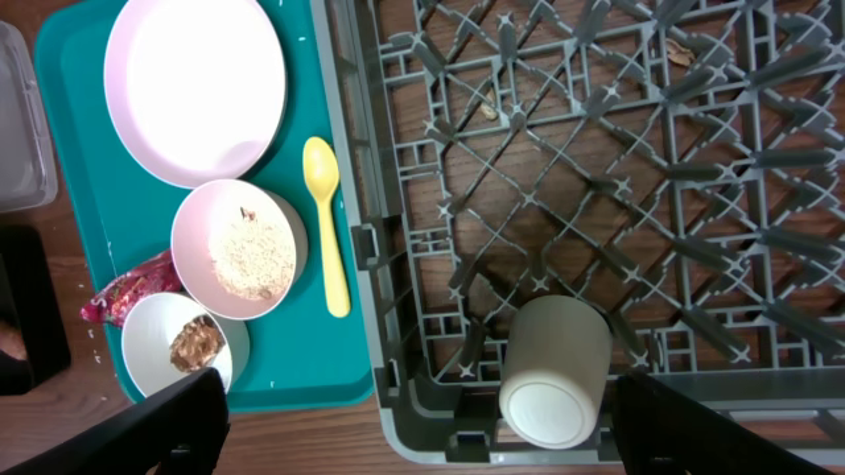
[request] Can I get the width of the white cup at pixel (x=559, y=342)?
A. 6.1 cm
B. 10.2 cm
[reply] A.
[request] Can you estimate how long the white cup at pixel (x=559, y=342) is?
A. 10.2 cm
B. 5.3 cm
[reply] A.
